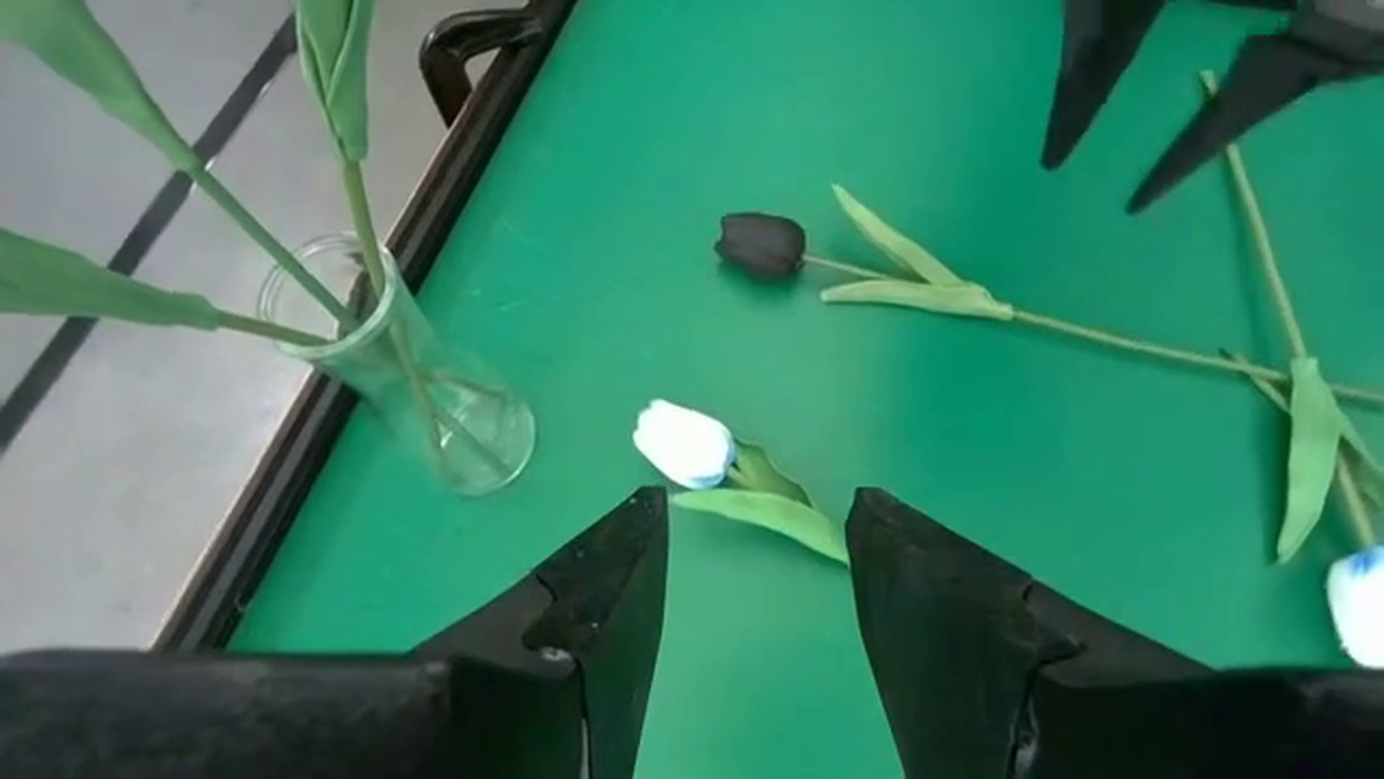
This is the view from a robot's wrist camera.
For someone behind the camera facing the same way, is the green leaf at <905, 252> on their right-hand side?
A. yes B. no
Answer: A
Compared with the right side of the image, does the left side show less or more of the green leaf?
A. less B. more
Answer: A
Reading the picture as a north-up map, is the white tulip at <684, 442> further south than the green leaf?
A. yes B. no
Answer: A
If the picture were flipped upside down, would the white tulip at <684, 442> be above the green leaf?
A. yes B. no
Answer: A
